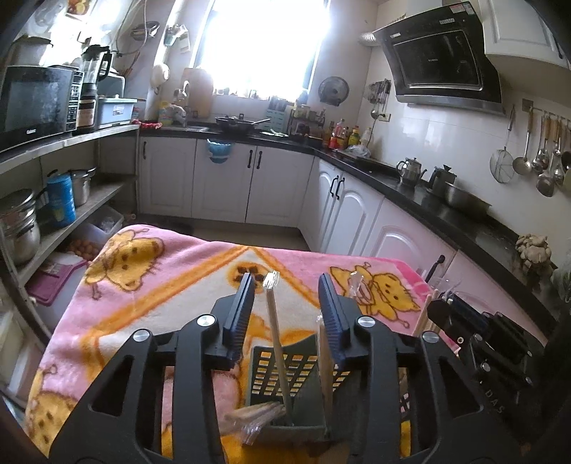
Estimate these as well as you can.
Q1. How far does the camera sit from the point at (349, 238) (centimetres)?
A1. The point at (349, 238) sits about 102.8 cm away.

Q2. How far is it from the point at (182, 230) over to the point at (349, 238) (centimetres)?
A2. My estimate is 110.9 cm.

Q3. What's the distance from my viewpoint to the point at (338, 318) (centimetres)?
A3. Estimated at 8.1 cm.

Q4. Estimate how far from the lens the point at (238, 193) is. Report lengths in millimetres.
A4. About 1515 mm from the camera.

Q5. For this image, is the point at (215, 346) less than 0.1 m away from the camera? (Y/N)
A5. Y

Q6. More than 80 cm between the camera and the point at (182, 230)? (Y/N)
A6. Y

